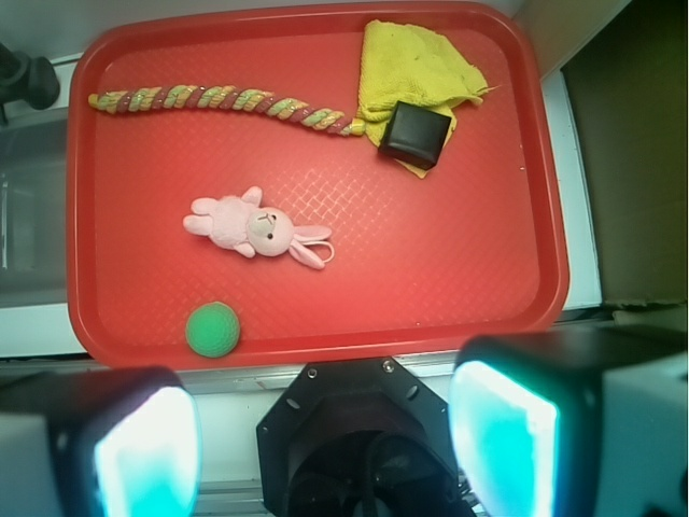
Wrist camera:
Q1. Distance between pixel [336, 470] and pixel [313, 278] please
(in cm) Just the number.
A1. 14.0

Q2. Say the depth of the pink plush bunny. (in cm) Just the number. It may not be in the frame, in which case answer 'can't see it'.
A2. 26.5

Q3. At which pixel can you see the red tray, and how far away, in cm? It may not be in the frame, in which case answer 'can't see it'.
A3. [474, 292], 29.3 cm

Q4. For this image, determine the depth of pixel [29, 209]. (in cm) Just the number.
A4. 29.9

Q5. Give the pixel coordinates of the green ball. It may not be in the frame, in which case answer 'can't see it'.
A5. [212, 329]

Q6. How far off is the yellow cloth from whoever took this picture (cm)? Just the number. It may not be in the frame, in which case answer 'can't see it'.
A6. 28.6

